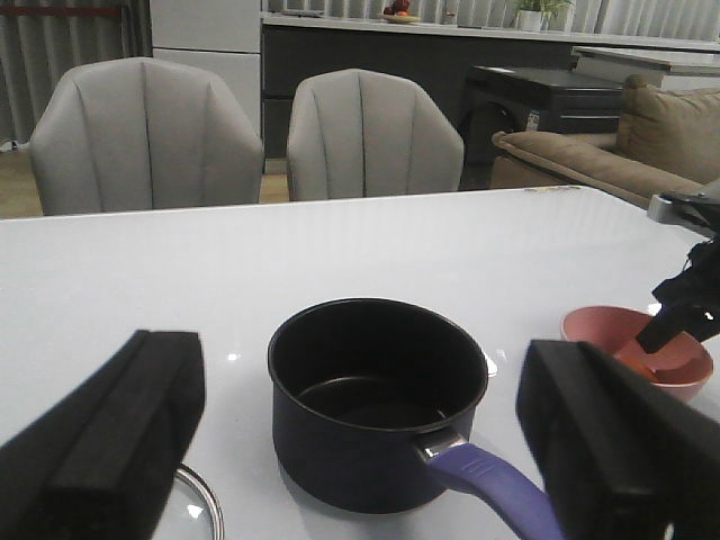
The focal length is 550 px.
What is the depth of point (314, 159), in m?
1.327
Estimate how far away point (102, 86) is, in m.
1.223
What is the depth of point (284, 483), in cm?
41.5
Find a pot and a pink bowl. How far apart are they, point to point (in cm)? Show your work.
Pot: pixel (380, 379), depth: about 52.2 cm
Pink bowl: pixel (681, 365), depth: about 53.1 cm
Difference in the image plane: about 28.7 cm
Depth difference = 53.1 - 52.2 = 0.9 cm
Total distance = sqrt(difference in the image plane^2 + depth difference^2) = sqrt(28.7^2 + 0.9^2) = 28.7 cm
